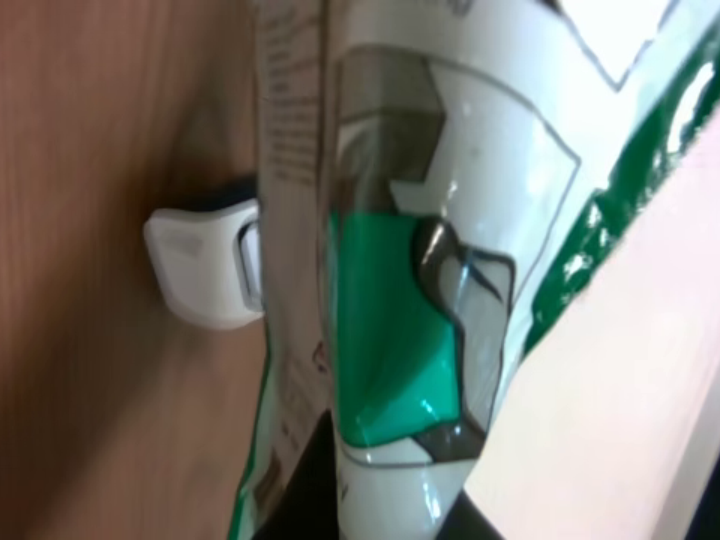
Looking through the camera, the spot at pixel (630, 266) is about 33 cm away.
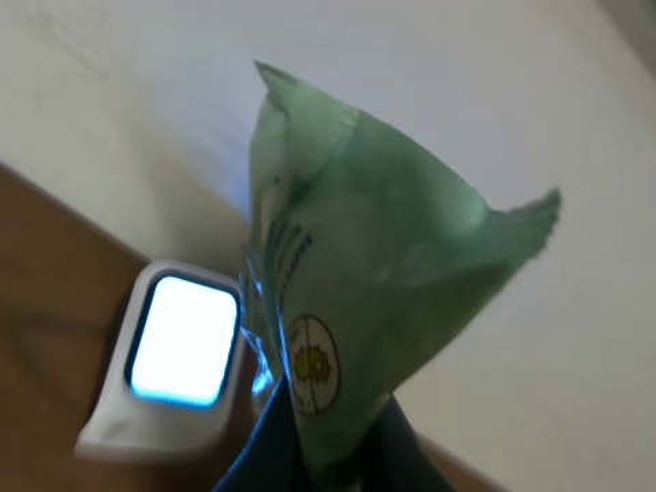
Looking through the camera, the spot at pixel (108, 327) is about 35 cm away.
